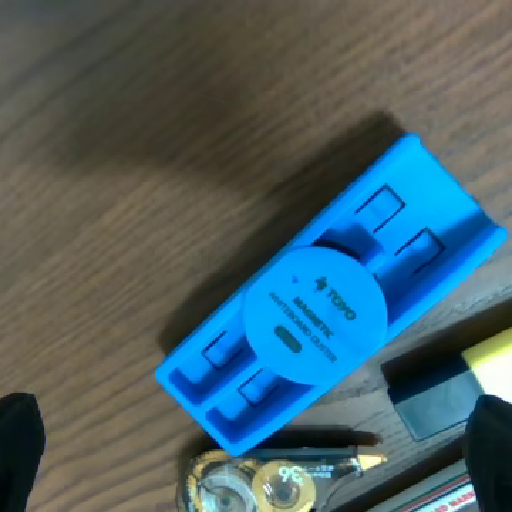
Advance the TCP 15 centimeters along its approach direction: would it remain short of the moulded blue plastic holder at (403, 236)? no
The moulded blue plastic holder is the target. How far do I shift sideways and vertically to align? Round it. right: 6 centimeters; up: 0 centimeters
